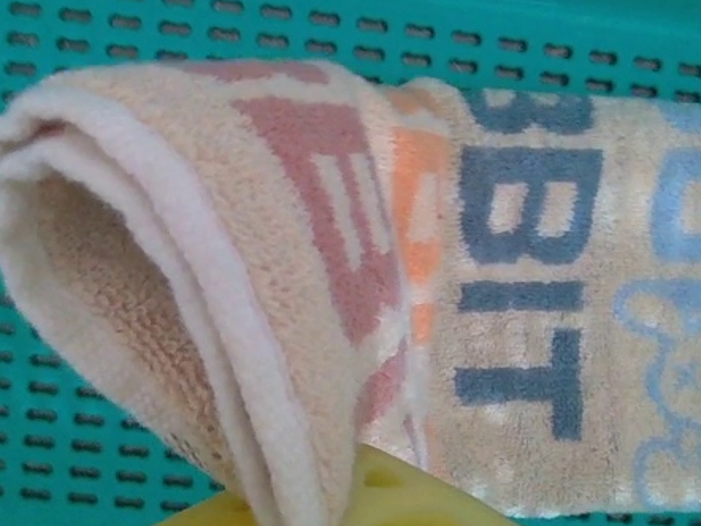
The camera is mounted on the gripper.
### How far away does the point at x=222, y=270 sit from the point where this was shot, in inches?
2.5

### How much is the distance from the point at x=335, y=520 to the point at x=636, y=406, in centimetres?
13.8

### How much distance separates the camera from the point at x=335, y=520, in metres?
0.067

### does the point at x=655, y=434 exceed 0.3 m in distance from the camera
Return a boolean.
False

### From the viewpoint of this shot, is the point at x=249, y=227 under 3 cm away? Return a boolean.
False

